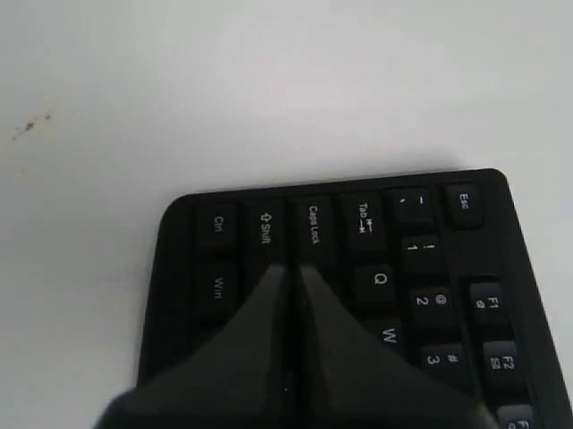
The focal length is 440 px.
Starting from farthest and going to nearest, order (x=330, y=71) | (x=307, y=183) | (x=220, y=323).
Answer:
(x=330, y=71) → (x=307, y=183) → (x=220, y=323)

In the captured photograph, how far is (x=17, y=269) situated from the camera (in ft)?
0.616

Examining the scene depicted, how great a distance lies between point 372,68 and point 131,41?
126 mm

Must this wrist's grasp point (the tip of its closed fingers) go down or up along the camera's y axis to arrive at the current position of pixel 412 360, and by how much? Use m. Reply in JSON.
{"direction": "down", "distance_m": 0.021}

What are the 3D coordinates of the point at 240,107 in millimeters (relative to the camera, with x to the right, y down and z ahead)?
(-22, -43, 215)

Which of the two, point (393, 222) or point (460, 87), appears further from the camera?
point (460, 87)

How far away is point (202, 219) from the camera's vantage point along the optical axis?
0.175 meters

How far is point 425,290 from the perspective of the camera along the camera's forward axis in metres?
0.156

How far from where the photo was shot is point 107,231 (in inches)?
7.58

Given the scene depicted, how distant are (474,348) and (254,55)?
166 millimetres

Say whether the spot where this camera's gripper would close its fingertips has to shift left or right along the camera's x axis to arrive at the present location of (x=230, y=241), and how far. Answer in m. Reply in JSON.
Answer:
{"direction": "left", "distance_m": 0.023}

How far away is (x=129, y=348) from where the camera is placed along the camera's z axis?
0.566ft

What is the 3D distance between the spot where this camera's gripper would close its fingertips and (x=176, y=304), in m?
0.061

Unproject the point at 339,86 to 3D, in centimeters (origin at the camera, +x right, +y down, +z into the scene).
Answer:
(2.6, -5.4, 21.7)

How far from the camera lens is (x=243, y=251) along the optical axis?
16.8 cm

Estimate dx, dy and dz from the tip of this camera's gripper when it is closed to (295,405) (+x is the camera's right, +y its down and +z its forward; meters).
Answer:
(0.001, 0.034, 0.025)

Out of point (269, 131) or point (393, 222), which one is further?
point (269, 131)

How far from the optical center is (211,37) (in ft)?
0.764

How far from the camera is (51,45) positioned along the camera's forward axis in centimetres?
23.6

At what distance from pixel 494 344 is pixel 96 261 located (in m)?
0.156

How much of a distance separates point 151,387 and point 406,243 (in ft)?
0.393

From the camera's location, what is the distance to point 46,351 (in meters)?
0.174

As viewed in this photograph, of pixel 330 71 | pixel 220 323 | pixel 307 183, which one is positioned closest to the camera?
pixel 220 323

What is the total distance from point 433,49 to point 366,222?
10.9 cm

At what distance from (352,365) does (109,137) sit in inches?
7.12

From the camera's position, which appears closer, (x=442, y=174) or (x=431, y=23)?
(x=442, y=174)

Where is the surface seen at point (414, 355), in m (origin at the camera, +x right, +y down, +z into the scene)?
(0.043, 0.053, 0.148)
